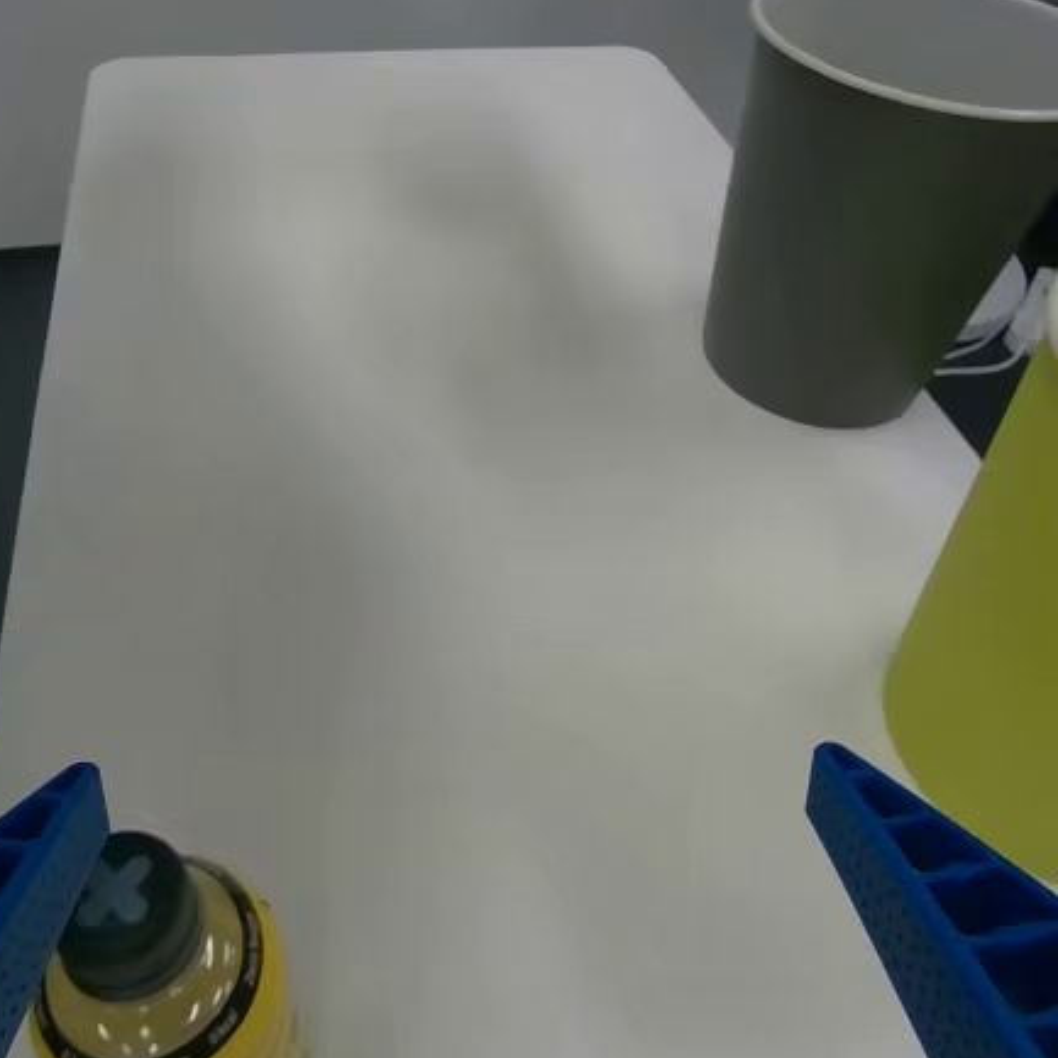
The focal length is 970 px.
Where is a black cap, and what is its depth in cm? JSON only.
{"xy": [140, 917], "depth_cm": 20.0}
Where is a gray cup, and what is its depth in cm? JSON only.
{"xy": [880, 162], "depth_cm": 49.5}
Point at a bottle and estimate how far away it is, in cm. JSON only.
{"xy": [172, 1010], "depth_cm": 21.7}
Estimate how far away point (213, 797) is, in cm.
43.4
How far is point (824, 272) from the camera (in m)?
0.557
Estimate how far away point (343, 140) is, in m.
0.881
